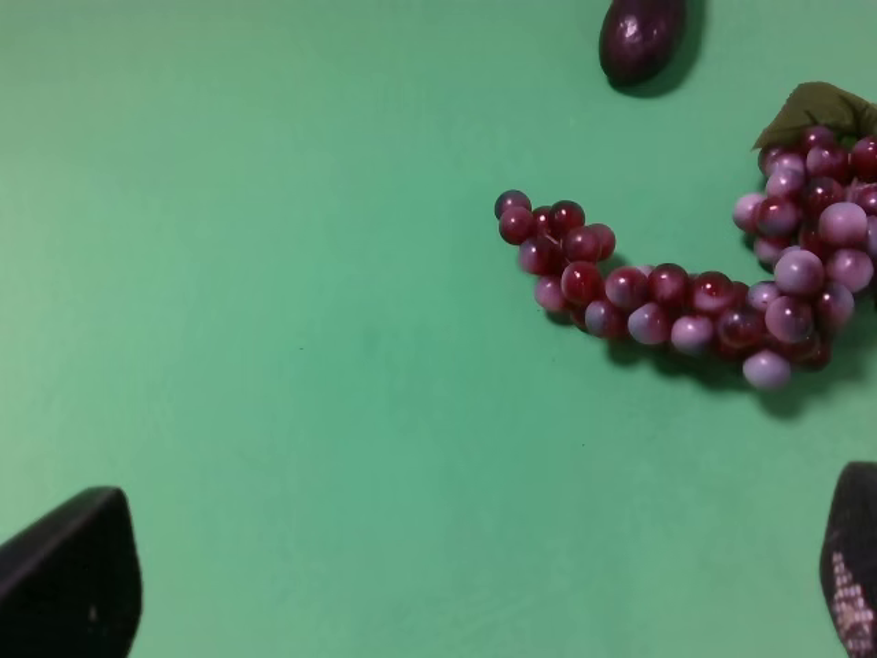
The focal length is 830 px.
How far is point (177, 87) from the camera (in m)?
0.485
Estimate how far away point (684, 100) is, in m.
0.443
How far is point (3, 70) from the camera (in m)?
0.508
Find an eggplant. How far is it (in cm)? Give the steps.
Pixel: (640, 39)
Edge pixels: (599, 43), (677, 43)
Span in the image = 677 - 599 = 78 px
Physical span ≈ 4.0 cm
Depth = focal length * physical span / span in the image = 830 * 4.0 / 78 = 42.6 cm
